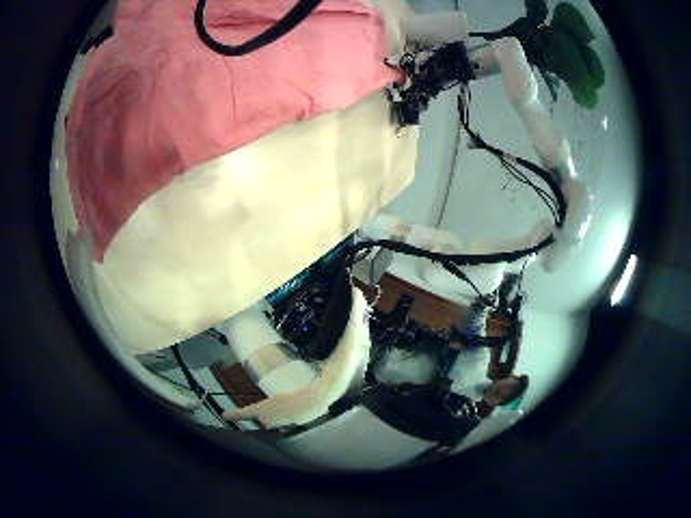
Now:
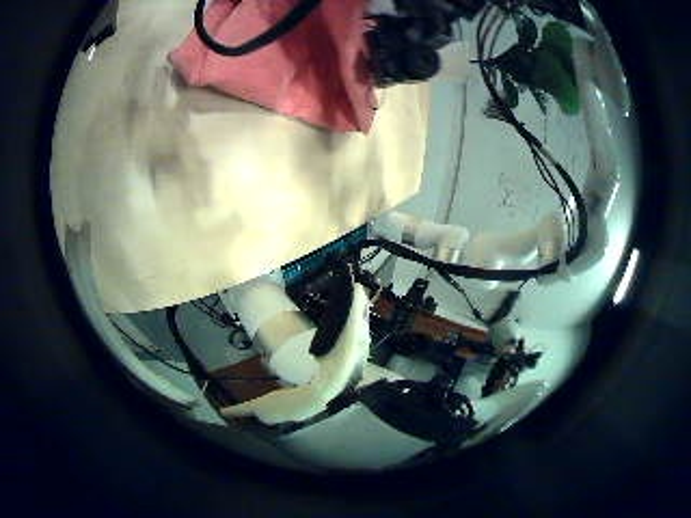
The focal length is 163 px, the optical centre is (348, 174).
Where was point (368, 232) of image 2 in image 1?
[356, 236]
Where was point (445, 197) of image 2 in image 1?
[443, 179]
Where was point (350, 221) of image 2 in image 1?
[330, 239]
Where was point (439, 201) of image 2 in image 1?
[436, 183]
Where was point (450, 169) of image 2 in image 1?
[447, 149]
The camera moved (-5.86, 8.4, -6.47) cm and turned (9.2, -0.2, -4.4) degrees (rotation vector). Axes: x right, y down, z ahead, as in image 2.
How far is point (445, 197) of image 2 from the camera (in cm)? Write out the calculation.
In image 1: (443, 179)
Lens distortion: too large to triangulate
Depth by eye ≈ 113.3 cm
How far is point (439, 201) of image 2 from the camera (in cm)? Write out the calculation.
In image 1: (436, 183)
Lens distortion: too large to triangulate
Depth by eye ≈ 116.9 cm
